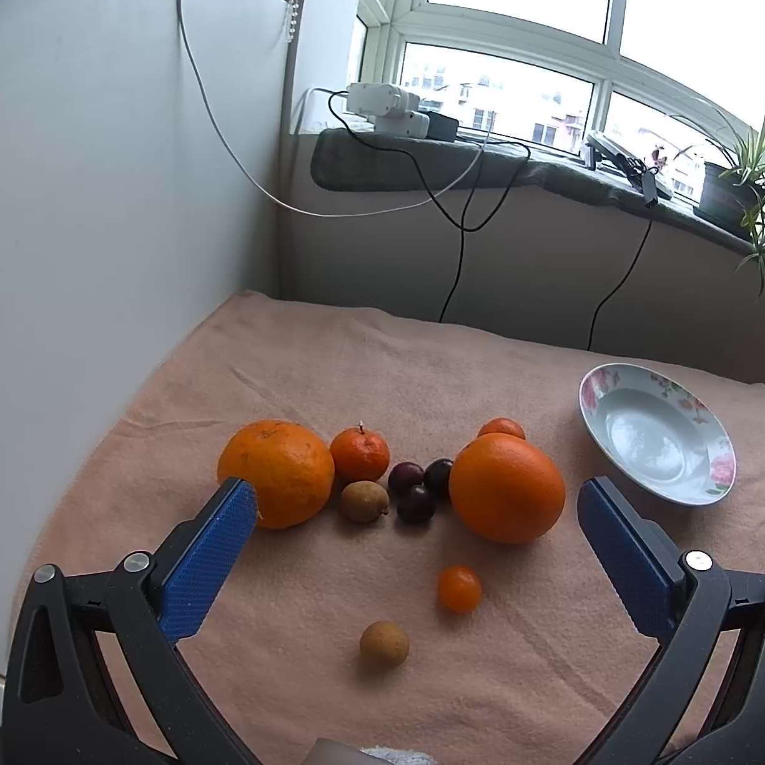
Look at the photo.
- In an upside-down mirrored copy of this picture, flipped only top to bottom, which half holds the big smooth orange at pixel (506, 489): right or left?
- right
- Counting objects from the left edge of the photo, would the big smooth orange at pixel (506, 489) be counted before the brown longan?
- no
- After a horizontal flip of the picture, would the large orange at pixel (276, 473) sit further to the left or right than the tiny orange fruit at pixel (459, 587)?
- right
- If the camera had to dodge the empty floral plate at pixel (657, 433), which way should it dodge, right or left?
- left
